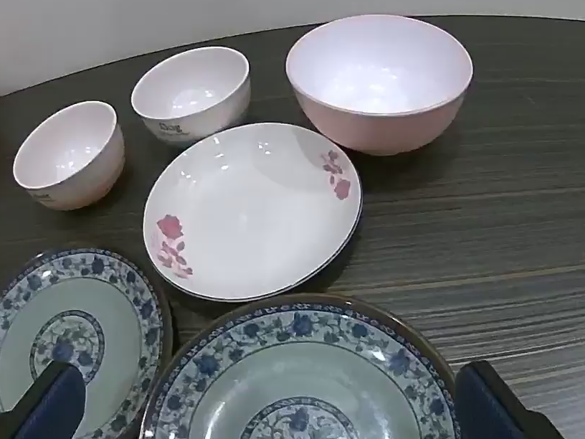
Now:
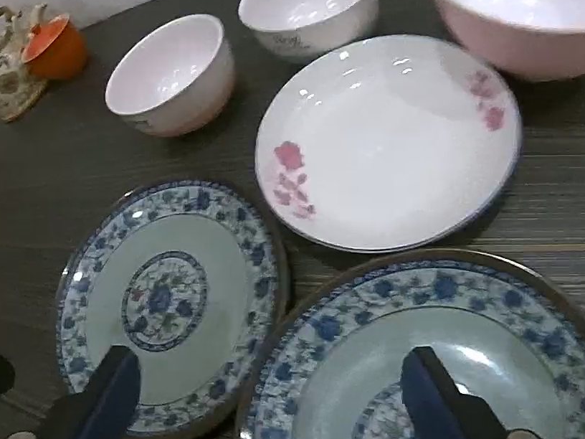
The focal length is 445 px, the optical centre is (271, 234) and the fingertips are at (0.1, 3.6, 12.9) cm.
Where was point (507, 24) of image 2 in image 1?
[350, 112]
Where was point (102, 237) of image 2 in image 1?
[9, 298]
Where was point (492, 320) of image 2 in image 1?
[344, 348]
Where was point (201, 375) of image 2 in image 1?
[103, 413]
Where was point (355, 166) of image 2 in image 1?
[225, 234]
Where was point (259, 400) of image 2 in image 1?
[156, 427]
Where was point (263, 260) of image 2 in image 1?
[150, 313]
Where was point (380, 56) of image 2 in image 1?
[247, 141]
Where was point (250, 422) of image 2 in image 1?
out of view
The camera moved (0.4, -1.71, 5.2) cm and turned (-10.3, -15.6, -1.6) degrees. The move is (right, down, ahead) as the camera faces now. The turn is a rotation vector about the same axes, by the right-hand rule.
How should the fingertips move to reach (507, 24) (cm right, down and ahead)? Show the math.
Match in image 1: (350, 112)
Lens distortion: too large to triangulate
Depth by eye ≈ 18.4 cm
Right of the camera ≈ 12.0 cm
Down from the camera ≈ -10.6 cm
Offset = (right, down, depth) − fingertips = (12.0, -10.6, 18.4) − (0.1, 3.6, 12.9) = (11.9, -14.2, 5.5) cm
Is that point where the fingertips would close? no
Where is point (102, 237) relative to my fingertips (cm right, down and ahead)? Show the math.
Match in image 1: (9, 298)
Lens distortion: too large to triangulate
Depth by eye ≈ 32.9 cm
Right of the camera ≈ -13.2 cm
Down from the camera ≈ 0.3 cm
Offset = (right, down, depth) − fingertips = (-13.2, 0.3, 32.9) − (0.1, 3.6, 12.9) = (-13.3, -3.3, 20.0) cm
Is that point where the fingertips would close? no
